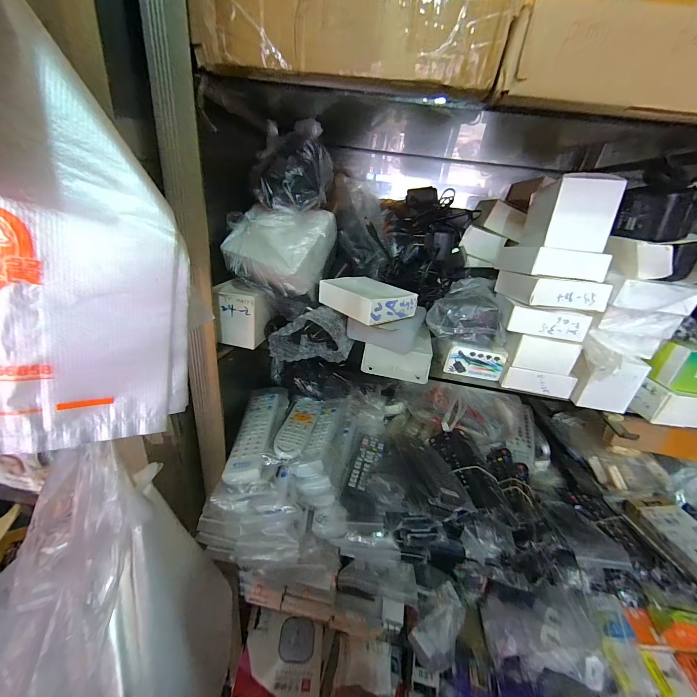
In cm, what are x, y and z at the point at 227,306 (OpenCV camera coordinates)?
(-14.7, -5.1, 37.2)

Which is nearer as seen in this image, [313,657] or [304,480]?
[304,480]

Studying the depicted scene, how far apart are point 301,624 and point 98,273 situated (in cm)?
87.1

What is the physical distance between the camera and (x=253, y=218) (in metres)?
0.378

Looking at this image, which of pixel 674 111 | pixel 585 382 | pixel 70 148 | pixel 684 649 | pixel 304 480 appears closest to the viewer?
pixel 70 148

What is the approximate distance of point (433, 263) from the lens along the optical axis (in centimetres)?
44.6

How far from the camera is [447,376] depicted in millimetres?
395

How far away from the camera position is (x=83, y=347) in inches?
5.99

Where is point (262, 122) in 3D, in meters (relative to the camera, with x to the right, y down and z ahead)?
(-0.102, -0.268, 0.363)

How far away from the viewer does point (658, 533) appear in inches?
18.08

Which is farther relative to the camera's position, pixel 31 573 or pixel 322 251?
pixel 322 251

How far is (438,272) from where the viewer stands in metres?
0.443

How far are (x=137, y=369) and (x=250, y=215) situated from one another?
10.75 inches

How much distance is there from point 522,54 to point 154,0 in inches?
10.77

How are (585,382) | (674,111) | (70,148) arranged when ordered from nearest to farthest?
(70,148), (674,111), (585,382)

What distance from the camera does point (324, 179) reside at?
36.8 centimetres

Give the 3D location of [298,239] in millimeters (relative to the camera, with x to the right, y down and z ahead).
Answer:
(-61, -132, 369)

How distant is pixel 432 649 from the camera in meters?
0.570

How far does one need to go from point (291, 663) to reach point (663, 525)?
72.9 cm

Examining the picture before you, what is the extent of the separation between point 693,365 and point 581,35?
32.6 cm

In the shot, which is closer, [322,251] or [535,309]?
[535,309]

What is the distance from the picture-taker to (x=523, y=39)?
0.210m

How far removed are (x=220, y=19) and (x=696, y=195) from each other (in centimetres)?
42.6
